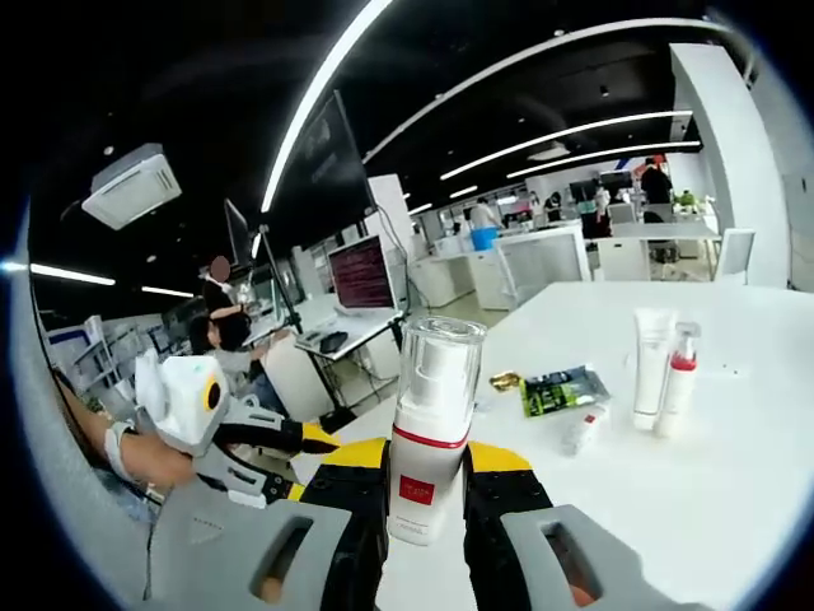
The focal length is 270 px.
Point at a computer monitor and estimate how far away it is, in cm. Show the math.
Position in the image: (360, 274)
Opposite edges: (352, 243), (367, 307)
Apparent span = √((367 - 352)² + (307 - 243)²) = 66 px
Physical span ≈ 21.7 cm
Distance from the camera = focal length · physical span / apparent span = 270 · 21.7 / 66 = 88.8 cm
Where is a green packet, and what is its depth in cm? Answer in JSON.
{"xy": [550, 393], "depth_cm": 44.2}
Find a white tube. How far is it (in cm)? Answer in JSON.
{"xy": [654, 323], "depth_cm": 23.7}
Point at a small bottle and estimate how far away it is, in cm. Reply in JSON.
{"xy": [441, 346], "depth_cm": 8.6}
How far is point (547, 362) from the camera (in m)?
0.549
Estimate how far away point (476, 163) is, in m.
4.776
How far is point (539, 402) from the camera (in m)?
0.432
